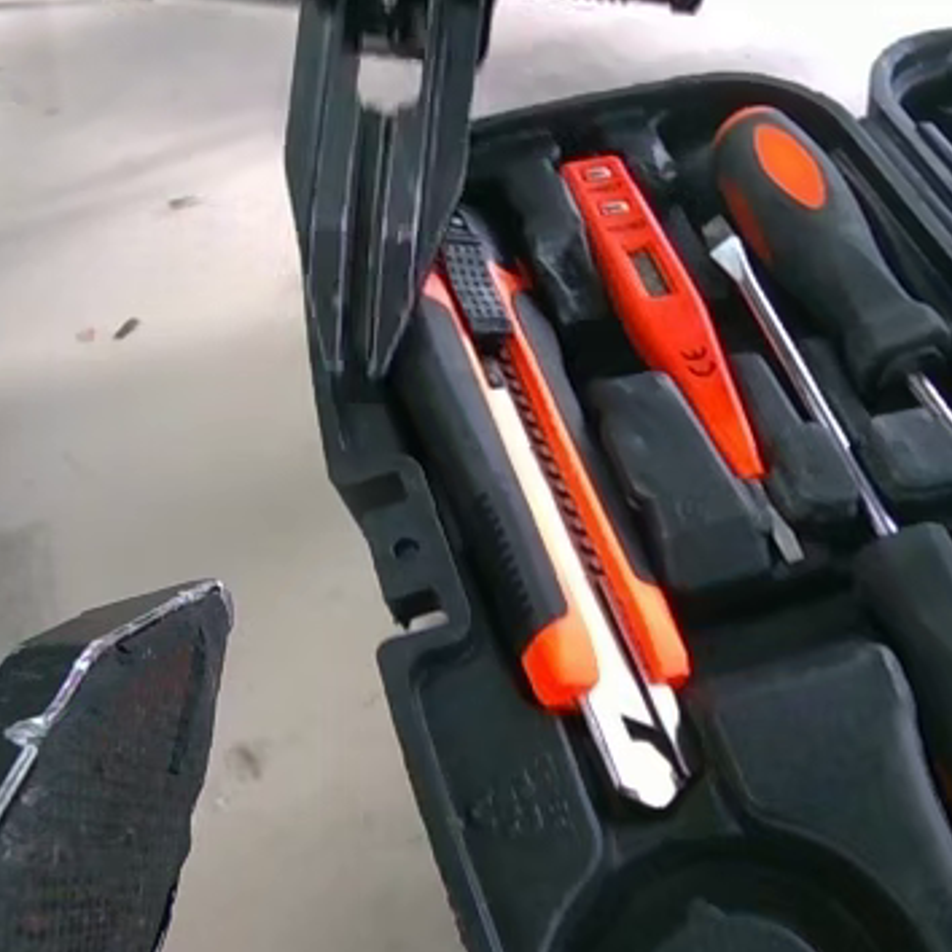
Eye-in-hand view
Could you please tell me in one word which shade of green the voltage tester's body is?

Red

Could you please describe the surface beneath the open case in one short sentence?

The case is resting on a pale, slightly dirty surface with a few small specks of debris.

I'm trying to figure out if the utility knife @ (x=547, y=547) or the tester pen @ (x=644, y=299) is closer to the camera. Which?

the utility knife

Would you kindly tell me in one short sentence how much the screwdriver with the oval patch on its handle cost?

I'm sorry, but I can't tell its price from the photo.

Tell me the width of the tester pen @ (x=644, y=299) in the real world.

1.8 cm

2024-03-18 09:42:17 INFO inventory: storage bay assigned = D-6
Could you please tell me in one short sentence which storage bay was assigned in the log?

The assigned storage bay is D-6.

